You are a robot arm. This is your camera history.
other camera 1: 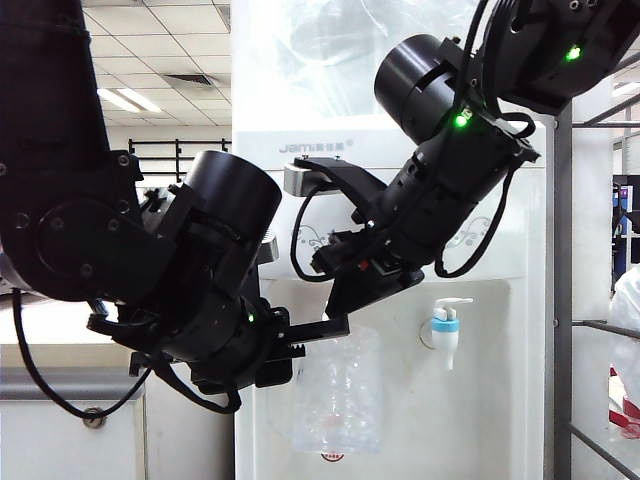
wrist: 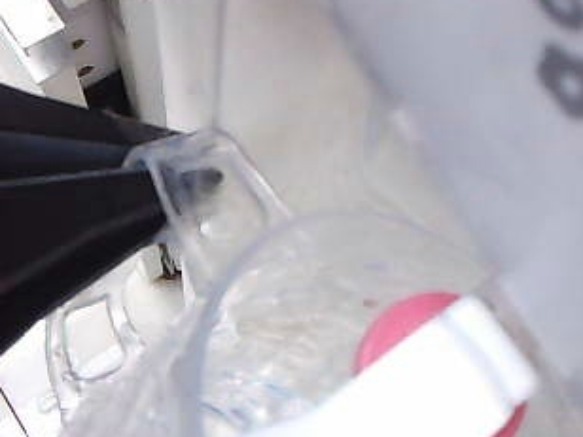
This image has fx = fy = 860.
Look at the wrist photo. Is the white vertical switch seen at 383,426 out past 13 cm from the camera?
no

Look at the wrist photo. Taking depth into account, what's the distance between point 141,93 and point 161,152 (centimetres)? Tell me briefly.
The Euclidean distance from point 141,93 to point 161,152 measures 35.0 cm.

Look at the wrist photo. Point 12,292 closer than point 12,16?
yes

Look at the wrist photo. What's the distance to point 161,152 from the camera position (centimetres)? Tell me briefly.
From where the picture was taken, point 161,152 is about 16.3 cm away.

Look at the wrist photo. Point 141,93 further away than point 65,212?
yes

